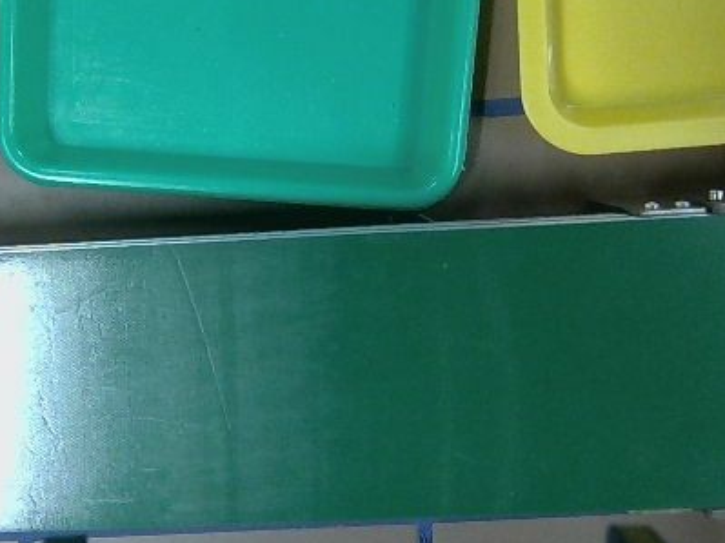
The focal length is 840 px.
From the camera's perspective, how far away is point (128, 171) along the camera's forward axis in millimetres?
450

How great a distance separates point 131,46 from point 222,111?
2.45 inches

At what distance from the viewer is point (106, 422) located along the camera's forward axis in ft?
1.392

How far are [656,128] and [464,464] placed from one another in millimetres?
202

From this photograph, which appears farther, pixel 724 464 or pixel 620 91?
pixel 620 91

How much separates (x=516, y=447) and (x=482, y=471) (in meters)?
0.021

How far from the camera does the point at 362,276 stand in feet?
1.366

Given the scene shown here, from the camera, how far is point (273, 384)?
16.71 inches

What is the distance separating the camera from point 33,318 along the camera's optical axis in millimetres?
413

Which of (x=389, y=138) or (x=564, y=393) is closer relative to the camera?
(x=564, y=393)

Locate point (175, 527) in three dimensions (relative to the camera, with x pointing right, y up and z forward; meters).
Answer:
(-0.098, -0.134, 0.436)

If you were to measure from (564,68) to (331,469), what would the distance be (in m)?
0.251

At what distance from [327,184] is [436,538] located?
0.229 m

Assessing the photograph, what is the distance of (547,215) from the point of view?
0.490m

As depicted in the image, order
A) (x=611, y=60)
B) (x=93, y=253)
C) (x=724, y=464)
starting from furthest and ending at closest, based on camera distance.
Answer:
1. (x=611, y=60)
2. (x=724, y=464)
3. (x=93, y=253)

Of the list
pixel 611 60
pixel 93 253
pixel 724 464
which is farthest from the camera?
pixel 611 60

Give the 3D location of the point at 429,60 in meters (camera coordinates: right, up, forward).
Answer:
(0.037, 0.116, 0.462)

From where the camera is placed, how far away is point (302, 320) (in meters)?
0.419

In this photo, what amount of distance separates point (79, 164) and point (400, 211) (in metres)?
0.182

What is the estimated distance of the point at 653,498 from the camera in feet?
1.443

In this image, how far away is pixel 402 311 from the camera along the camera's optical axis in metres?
0.420

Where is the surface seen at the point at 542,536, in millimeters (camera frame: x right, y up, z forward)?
(108, -160, 526)
